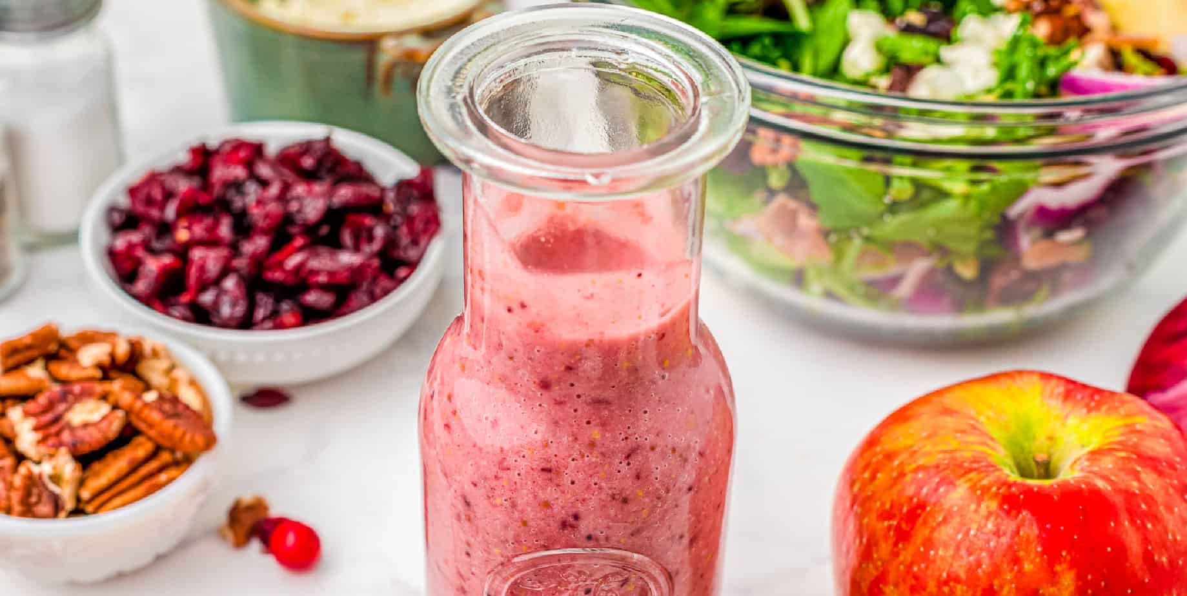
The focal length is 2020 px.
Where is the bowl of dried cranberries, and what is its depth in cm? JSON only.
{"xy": [272, 247], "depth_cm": 64.2}
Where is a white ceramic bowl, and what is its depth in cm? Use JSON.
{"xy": [275, 343], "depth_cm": 61.4}
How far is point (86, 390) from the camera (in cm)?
57.7
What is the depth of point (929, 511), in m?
0.517
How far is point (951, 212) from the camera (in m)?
0.607
